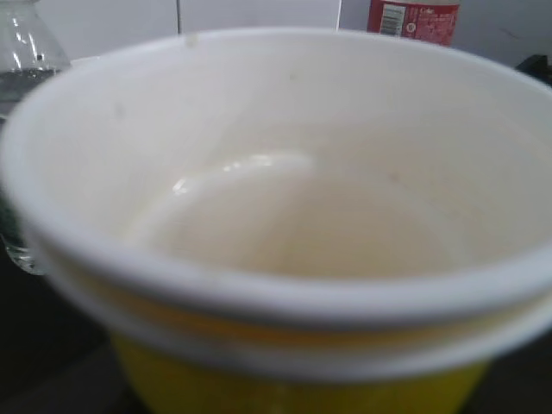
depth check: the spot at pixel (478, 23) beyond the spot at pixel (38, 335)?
Yes
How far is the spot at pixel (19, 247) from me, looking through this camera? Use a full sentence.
Relative to the camera, the spot at pixel (19, 247) sits at a depth of 245 millimeters.
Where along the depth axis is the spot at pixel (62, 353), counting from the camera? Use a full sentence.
In this image, the depth of the spot at pixel (62, 353) is roughly 206 millimeters.
